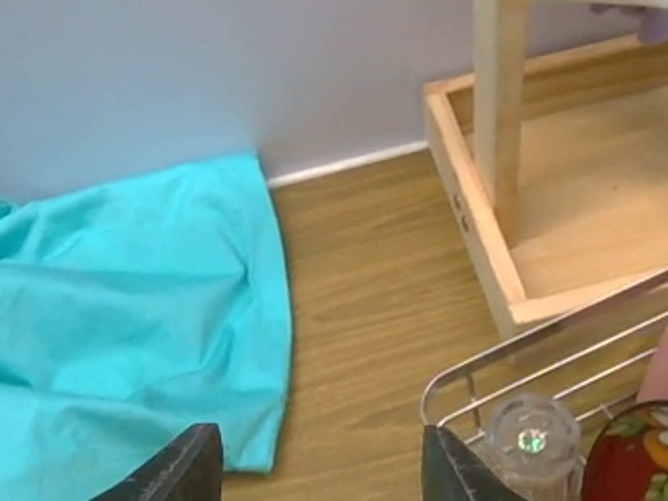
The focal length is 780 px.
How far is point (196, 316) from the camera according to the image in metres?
0.549

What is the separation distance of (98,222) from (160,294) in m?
0.113

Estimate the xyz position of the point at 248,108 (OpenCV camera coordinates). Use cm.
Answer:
(-6.5, -10.7, 61.9)

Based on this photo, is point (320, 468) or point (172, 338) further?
point (172, 338)

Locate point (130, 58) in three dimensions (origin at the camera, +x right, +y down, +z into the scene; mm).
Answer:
(-142, -132, 571)

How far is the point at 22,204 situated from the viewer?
64.0 cm

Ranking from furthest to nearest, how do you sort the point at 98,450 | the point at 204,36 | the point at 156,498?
the point at 204,36 > the point at 98,450 > the point at 156,498

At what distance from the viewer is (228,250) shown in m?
0.597

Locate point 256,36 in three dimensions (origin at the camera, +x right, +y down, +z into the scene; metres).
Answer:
(-0.055, -0.150, 0.578)

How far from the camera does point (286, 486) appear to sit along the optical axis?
0.485m

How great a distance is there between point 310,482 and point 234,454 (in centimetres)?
5.2

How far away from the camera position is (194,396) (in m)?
0.491

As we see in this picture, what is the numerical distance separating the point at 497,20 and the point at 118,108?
0.976 ft

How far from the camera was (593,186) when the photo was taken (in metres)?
0.597

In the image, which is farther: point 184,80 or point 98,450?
point 184,80

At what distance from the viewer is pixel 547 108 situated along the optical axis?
25.63 inches

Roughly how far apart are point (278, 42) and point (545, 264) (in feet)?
0.817

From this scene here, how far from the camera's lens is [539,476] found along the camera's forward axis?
367 millimetres

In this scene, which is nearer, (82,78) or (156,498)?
(156,498)

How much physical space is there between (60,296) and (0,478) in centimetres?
12.7

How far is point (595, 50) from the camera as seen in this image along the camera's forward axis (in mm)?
625

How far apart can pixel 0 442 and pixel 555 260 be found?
1.253 ft

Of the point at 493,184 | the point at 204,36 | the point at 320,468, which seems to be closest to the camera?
the point at 320,468
